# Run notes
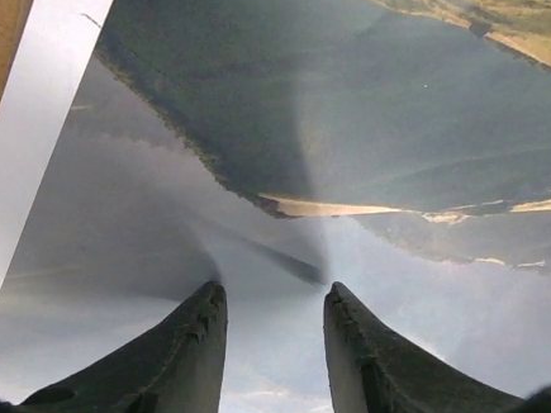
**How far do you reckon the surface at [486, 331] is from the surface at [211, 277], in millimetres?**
99mm

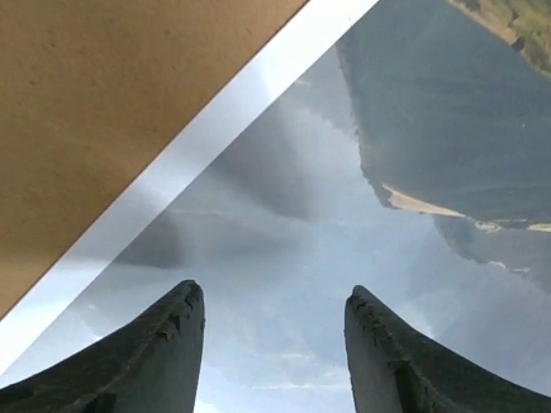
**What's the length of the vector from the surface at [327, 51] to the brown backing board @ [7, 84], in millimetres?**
68mm

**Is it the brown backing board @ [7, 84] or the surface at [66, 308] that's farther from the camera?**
the surface at [66, 308]

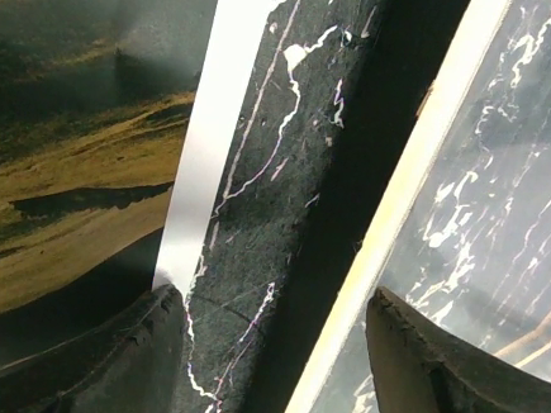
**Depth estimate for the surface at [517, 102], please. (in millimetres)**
197mm

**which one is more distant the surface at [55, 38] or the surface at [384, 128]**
the surface at [384, 128]

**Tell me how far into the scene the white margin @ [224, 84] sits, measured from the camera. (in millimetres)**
114mm

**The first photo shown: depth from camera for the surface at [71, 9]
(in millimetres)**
102mm

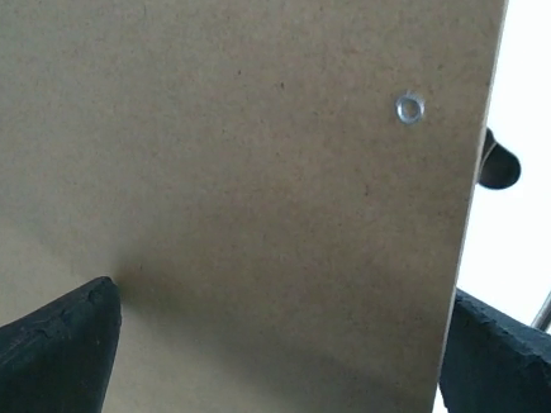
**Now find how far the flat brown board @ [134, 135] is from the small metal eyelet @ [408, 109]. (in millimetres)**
62mm

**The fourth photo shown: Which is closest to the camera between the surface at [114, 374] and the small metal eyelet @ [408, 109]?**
the small metal eyelet @ [408, 109]

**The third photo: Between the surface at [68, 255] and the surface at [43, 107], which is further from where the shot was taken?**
the surface at [68, 255]

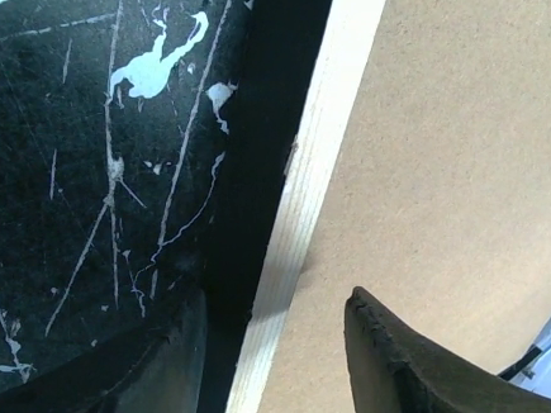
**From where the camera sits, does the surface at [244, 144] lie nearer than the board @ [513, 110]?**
yes

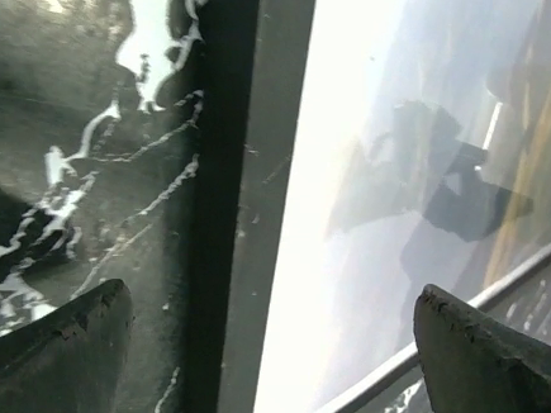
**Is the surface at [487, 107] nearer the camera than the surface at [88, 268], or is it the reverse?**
the surface at [88, 268]

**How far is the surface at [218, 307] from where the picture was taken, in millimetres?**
180mm

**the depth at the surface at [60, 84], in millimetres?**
128mm

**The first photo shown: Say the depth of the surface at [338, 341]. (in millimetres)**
115mm

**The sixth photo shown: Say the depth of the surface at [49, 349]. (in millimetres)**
96mm

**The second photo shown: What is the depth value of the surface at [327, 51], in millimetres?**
126mm

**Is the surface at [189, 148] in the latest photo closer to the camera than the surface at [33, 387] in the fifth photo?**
no

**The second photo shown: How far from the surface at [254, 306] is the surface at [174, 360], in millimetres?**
72mm

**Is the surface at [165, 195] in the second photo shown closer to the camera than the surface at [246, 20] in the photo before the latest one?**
no

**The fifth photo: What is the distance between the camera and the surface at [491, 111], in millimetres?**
183mm

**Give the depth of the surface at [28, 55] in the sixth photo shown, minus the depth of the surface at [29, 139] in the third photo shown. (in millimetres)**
26mm

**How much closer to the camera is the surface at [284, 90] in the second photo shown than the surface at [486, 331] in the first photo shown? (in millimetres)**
54mm

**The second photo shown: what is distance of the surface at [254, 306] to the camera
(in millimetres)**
178mm

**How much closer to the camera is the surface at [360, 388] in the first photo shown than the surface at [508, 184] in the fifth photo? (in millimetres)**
147mm

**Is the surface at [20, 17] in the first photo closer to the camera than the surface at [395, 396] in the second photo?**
no

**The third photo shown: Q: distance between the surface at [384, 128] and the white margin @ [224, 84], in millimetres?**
47mm

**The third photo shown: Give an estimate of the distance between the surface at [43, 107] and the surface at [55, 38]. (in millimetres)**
12mm

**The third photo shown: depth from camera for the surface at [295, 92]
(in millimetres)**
130mm

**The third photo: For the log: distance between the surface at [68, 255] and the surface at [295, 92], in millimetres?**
63mm

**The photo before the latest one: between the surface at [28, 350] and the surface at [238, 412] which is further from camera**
the surface at [238, 412]

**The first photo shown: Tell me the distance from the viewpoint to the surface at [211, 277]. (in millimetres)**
146mm

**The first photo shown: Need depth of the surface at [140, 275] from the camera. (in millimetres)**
141mm

